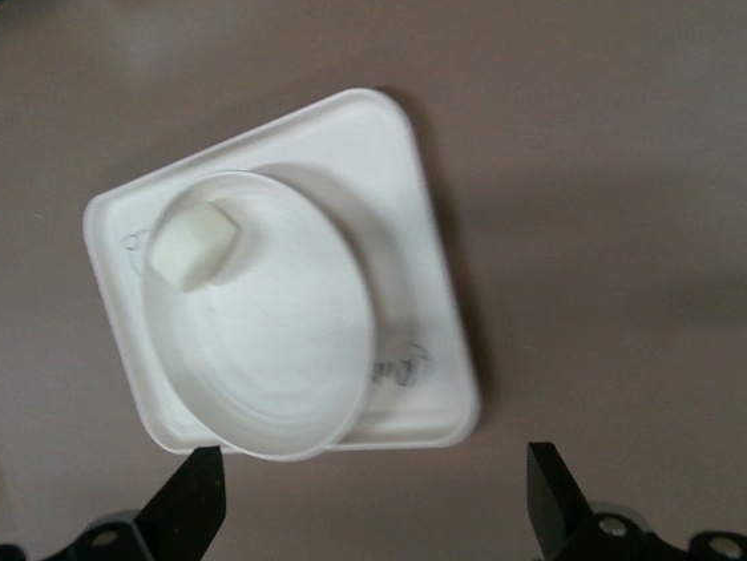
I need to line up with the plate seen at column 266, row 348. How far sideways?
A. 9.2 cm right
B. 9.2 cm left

B. 9.2 cm left

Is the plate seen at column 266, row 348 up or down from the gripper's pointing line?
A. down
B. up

A. down

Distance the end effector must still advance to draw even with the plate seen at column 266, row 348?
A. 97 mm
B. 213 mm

B. 213 mm

